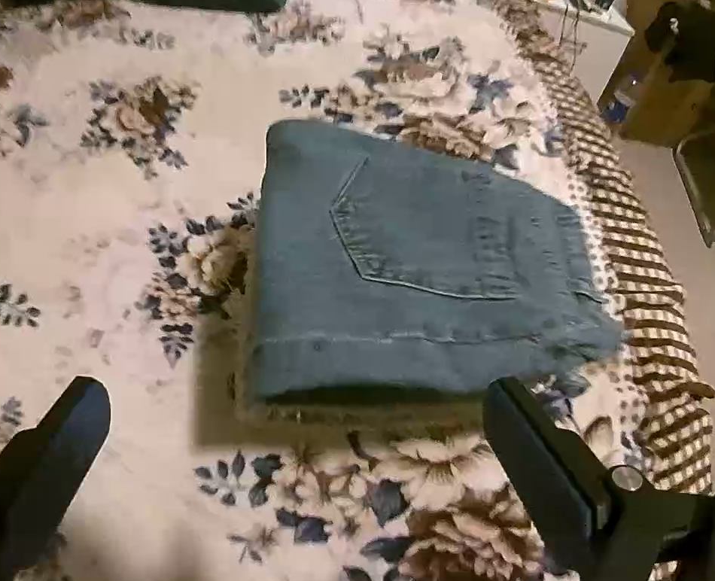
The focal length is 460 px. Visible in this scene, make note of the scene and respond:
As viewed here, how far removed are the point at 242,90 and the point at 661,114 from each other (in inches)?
64.49

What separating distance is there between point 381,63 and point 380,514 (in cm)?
67.4

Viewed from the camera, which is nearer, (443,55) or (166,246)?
(166,246)

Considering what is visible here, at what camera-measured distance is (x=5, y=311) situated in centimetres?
39.8

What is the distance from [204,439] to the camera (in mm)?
406

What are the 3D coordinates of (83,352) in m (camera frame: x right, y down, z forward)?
(-0.263, 0.066, 0.400)

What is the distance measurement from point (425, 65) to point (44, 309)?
0.700m

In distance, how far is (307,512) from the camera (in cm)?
39.5

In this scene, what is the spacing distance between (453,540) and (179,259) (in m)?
0.401

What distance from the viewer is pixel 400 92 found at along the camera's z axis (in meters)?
0.690

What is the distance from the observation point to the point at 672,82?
1.297 metres

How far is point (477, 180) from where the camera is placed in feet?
1.584

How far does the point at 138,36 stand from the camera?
2.207ft

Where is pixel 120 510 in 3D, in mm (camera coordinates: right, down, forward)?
(-210, 211, 361)

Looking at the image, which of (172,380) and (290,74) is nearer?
(172,380)

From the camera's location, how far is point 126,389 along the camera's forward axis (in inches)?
15.95

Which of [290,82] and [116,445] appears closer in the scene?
[116,445]
